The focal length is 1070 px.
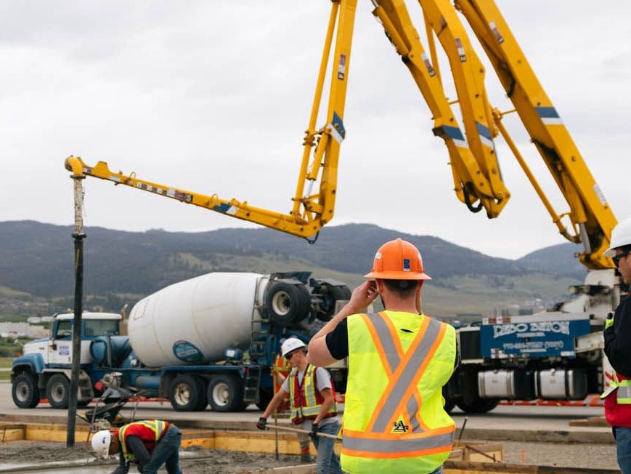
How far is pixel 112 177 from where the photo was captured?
22276 mm

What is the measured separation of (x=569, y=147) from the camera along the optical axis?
821 inches

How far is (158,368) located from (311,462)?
12475mm

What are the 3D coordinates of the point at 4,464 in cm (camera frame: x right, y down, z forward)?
(-426, 311, 1419)

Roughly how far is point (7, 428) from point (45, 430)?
2.27 ft

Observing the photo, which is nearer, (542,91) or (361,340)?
(361,340)

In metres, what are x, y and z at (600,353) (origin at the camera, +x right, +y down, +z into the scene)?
(5.45, 2.26, 21.08)

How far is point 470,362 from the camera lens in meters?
22.9

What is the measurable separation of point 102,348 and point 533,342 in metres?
11.4

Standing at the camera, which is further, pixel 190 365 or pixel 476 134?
pixel 190 365

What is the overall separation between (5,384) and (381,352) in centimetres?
4385

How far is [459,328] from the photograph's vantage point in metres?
23.9

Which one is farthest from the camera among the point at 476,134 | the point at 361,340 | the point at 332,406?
the point at 476,134

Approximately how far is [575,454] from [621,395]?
1229 cm

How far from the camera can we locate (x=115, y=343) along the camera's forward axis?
1088 inches

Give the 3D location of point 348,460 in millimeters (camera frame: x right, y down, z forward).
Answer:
(130, 873, 4160)

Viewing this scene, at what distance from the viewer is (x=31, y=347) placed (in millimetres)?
27973

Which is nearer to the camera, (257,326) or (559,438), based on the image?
(559,438)

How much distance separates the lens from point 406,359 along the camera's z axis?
415 centimetres

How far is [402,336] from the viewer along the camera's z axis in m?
4.16

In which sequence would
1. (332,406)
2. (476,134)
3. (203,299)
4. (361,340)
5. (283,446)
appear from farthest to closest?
1. (203,299)
2. (476,134)
3. (283,446)
4. (332,406)
5. (361,340)

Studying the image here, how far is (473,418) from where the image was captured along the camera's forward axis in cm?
2332

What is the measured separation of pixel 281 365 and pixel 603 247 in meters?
8.82
